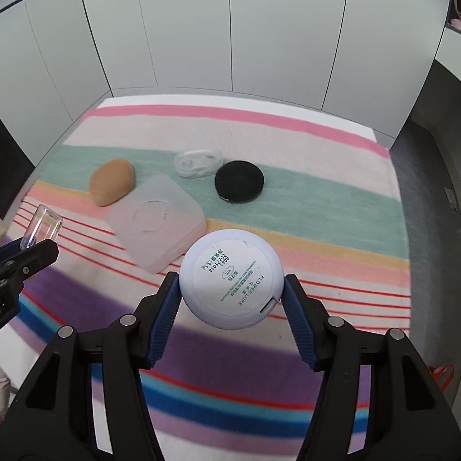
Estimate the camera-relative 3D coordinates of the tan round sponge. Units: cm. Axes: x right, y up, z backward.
(-14.1, 4.6, -23.7)
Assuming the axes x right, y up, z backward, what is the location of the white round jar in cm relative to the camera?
(0.1, -2.9, -11.1)
